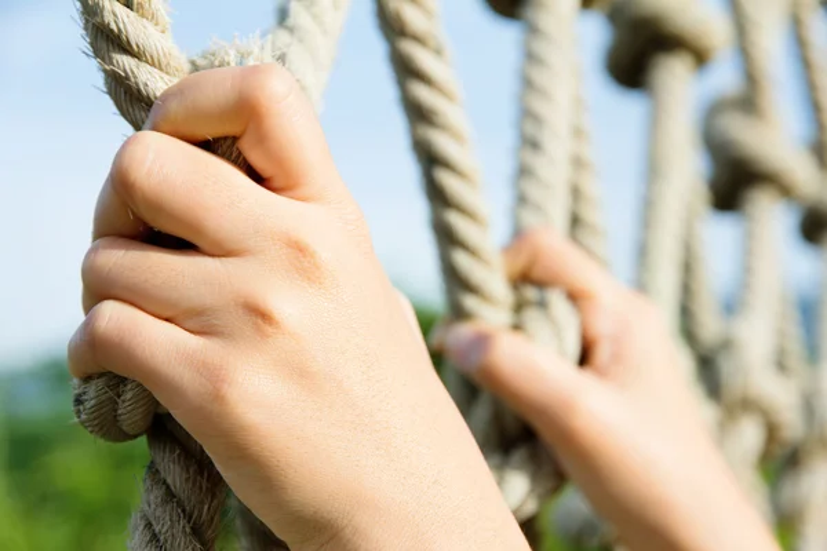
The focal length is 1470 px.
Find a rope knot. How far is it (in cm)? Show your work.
Pixel: (760, 391)
Edge pixels: (728, 343), (794, 444)
Size in pixels = √((794 - 728)² + (444 - 343)²) = 121 px
Physical size ≈ 8.5 cm
Depth = focal length · physical size / size in pixels = 1470 · 8.5 / 121 = 103.3 cm
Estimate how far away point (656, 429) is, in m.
0.779
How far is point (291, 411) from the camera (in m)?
0.546
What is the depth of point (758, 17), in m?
1.082
